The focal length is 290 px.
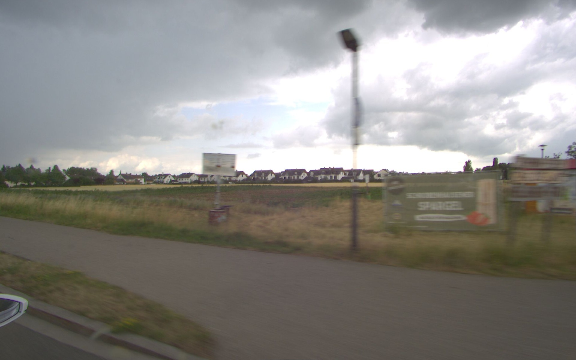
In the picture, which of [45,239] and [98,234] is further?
[98,234]

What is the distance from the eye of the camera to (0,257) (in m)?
5.89

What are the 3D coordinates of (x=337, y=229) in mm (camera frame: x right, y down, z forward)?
(1728, 1521, 10472)

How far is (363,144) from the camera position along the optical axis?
19.7ft

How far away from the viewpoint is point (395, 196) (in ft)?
32.0

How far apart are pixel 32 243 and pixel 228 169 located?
5.50 metres

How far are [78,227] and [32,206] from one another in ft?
28.3

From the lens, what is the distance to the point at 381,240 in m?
7.68

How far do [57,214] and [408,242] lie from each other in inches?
596

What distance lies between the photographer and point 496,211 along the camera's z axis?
9.06 metres

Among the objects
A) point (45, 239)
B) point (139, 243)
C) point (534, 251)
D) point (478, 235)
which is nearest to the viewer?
point (534, 251)

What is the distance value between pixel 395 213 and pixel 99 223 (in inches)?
421

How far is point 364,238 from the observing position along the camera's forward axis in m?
8.29

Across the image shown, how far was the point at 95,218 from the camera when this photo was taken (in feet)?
39.9

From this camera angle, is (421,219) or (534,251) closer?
(534,251)

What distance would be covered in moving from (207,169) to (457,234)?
829cm

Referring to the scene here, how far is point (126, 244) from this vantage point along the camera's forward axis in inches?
299

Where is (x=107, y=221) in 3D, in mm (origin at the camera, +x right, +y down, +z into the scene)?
(-6710, 1283, 10903)

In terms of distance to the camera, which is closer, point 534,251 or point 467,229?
point 534,251

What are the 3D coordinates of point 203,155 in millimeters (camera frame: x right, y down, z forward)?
(-2866, -974, 9988)

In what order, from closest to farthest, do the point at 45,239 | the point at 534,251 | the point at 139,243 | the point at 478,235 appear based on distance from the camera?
the point at 534,251 → the point at 139,243 → the point at 45,239 → the point at 478,235

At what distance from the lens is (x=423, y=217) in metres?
9.51

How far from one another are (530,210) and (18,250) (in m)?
17.9
